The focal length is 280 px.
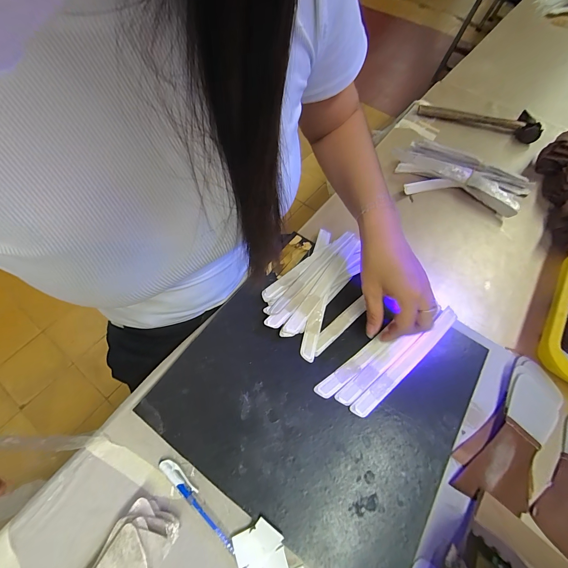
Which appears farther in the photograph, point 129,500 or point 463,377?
point 463,377

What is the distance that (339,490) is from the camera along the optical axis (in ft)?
0.921

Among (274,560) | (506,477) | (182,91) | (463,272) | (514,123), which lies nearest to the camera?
(182,91)

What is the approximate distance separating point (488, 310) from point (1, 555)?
0.617m

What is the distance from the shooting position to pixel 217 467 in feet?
0.929

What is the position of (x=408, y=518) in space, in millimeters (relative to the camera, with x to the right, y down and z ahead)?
(121, 228, 272)

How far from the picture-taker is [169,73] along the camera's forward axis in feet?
0.528

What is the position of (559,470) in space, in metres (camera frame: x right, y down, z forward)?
(0.310, 0.209, 0.314)

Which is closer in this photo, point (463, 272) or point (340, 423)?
point (340, 423)

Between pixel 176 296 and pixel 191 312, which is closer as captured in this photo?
pixel 176 296

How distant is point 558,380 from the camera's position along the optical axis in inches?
14.26

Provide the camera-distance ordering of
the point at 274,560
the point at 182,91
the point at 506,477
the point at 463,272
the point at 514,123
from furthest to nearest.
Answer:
1. the point at 514,123
2. the point at 463,272
3. the point at 506,477
4. the point at 274,560
5. the point at 182,91

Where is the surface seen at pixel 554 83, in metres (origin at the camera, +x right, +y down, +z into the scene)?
(0.772, -0.571, 0.798)

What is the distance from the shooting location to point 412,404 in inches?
12.57

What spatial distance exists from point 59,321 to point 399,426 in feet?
4.265

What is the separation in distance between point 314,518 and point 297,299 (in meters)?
0.223

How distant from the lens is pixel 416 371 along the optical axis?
34.2 cm

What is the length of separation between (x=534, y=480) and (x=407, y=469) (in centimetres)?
15.0

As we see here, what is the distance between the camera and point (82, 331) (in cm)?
108.3

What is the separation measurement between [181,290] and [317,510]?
26.9 cm

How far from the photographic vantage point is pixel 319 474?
0.942 ft

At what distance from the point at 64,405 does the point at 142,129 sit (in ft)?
3.964

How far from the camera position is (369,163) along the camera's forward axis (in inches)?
13.68
